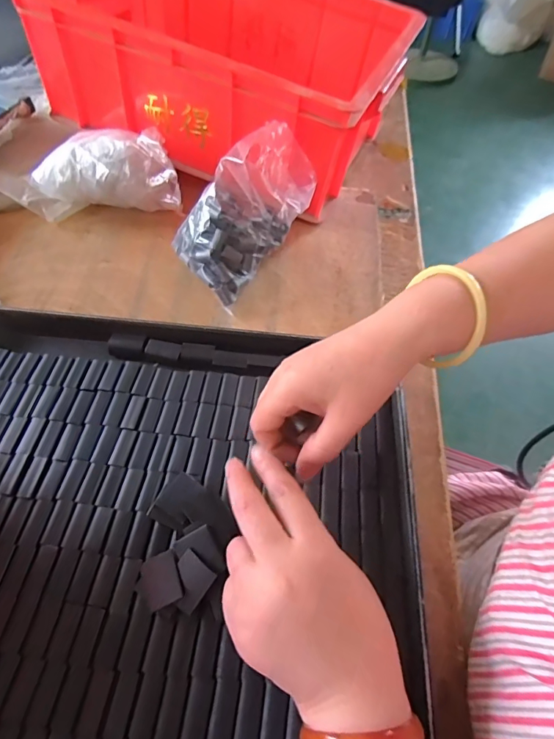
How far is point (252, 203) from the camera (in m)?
0.394
